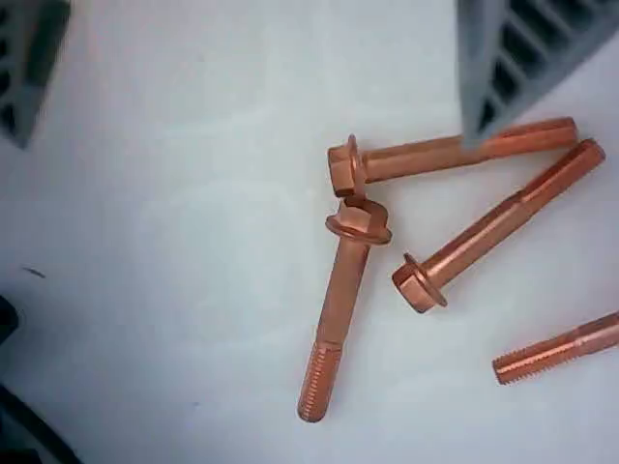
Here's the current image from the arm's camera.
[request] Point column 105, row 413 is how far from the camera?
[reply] 24.3 cm
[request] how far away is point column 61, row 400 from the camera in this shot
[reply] 24.4 cm
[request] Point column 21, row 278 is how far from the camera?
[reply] 24.7 cm
